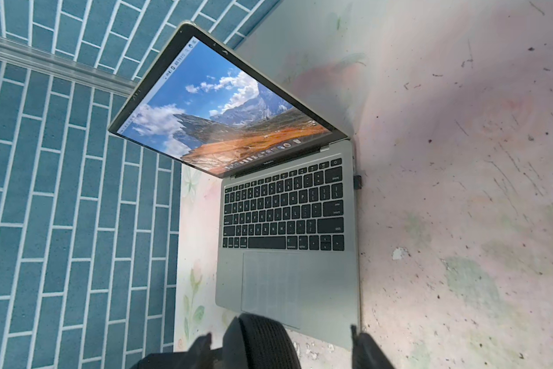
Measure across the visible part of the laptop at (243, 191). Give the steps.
Real size ≈ 33.4 cm
Edge pixels: (125, 104), (358, 276)
Apparent size = √((358 - 125)² + (276 - 104)²) = 290 px
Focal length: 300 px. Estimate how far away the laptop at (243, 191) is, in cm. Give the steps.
Distance from the camera = focal length · real size / apparent size = 300 · 33.4 / 290 = 34.6 cm
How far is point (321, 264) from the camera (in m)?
0.360
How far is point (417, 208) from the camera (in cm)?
28.4
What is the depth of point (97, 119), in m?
0.708
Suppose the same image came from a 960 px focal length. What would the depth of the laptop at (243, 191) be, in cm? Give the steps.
Distance from the camera = focal length · real size / apparent size = 960 · 33.4 / 290 = 110.6 cm
